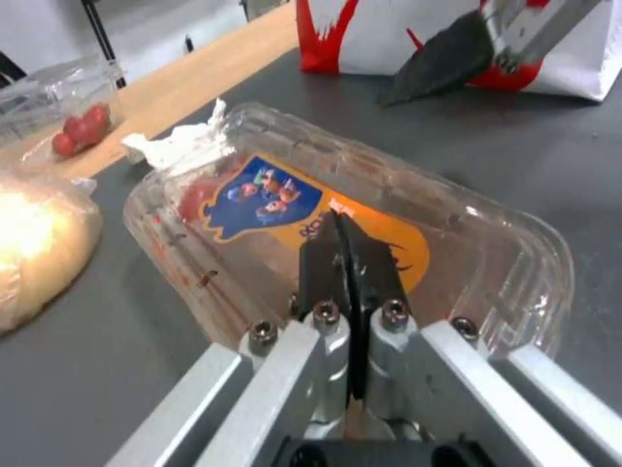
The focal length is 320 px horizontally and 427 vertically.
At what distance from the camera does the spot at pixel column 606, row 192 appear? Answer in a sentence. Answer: The camera is 16.7 centimeters from the spot at pixel column 606, row 192.
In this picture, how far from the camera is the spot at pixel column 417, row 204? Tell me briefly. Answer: Maybe 20.0 centimeters.
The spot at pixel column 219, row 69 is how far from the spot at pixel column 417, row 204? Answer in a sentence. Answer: It comes to 38.6 centimeters.
